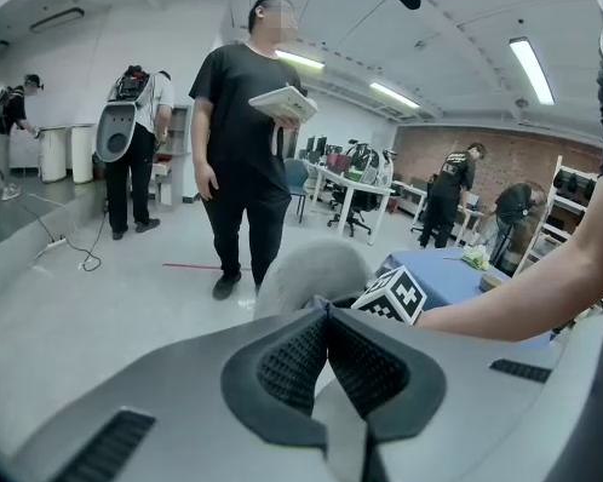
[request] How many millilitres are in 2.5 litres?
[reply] There are 2,500 millilitres in 2.5 litres.
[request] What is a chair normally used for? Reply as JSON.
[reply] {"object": "chair", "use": "sitting"}
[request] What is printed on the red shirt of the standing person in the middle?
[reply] The shirt is black, not red.
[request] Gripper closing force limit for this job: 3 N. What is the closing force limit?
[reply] It is 3 N.
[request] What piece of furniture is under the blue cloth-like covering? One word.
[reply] Table
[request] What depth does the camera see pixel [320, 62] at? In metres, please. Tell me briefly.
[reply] In camera coordinates, pixel [320, 62] has a depth of 2.15 meters.
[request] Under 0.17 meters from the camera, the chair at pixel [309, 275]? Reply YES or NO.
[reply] NO
